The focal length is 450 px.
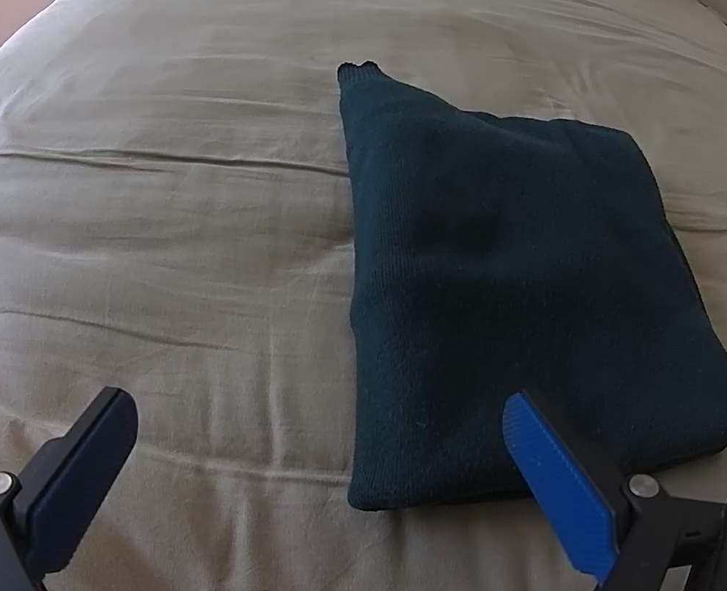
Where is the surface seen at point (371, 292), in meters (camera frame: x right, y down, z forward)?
(0.004, -0.001, 0.206)

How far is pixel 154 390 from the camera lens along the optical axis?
196 millimetres

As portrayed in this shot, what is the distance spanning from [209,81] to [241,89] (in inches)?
1.33

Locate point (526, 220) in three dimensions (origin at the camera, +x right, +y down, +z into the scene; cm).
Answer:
(8.8, -3.9, 22.7)

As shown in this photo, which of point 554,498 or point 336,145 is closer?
point 554,498

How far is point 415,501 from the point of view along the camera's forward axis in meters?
0.162

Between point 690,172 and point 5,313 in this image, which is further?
point 690,172

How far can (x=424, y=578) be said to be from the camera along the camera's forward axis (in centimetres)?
16.1

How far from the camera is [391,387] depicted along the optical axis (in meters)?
0.180

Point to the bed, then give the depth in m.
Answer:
(142, 221), 0.245 m

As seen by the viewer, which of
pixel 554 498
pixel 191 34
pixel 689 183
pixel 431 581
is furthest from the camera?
pixel 191 34

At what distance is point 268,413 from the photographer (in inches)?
7.83

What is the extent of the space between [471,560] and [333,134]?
0.279 meters

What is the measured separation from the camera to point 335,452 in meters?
0.189

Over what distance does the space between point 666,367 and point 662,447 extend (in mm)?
43

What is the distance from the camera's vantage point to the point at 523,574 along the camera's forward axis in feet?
0.536

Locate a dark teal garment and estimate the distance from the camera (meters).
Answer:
(508, 279), 0.208 meters

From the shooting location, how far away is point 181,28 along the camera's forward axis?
1.320ft

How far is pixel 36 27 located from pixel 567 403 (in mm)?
729
